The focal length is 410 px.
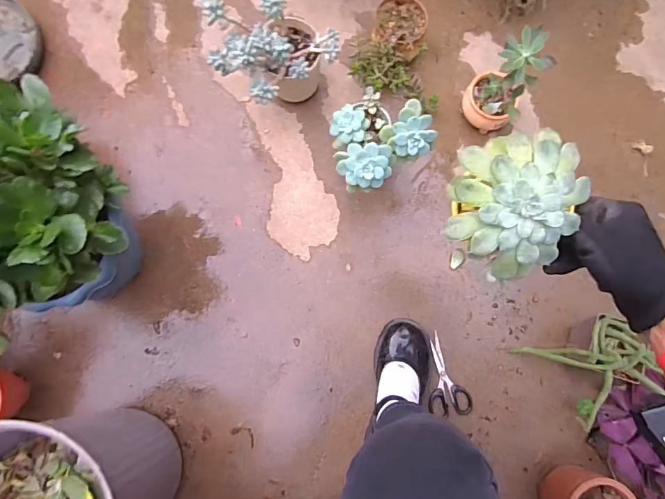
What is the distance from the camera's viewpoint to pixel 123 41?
0.892 metres

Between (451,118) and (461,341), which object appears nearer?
(461,341)

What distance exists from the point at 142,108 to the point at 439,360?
0.745m

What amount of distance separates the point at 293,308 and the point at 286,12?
58.8 cm

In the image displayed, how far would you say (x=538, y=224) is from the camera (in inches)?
12.99

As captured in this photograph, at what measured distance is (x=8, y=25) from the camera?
2.885 ft

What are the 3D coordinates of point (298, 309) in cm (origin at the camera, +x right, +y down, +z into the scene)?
(-6.0, 11.6, 76.9)

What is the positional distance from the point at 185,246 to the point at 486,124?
0.611 m

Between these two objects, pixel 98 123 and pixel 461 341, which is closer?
pixel 461 341

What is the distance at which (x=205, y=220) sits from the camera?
812 mm

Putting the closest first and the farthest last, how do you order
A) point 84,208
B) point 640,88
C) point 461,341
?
point 84,208 → point 461,341 → point 640,88

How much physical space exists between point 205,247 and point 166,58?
15.29 inches

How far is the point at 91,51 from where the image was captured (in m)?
0.885

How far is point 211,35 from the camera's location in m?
0.893

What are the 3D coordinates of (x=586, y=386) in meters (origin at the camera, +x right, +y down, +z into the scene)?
(0.455, 0.246, 0.690)

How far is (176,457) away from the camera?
0.682 meters

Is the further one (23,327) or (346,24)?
(346,24)

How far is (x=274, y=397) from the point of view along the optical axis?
0.738m

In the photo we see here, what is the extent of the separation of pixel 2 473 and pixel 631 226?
2.624 ft

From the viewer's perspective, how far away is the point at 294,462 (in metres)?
0.710

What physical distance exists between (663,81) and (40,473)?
128.9 cm

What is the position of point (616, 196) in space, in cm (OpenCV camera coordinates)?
(57.0, -10.4, 80.2)

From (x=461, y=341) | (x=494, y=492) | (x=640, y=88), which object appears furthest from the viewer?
(x=640, y=88)
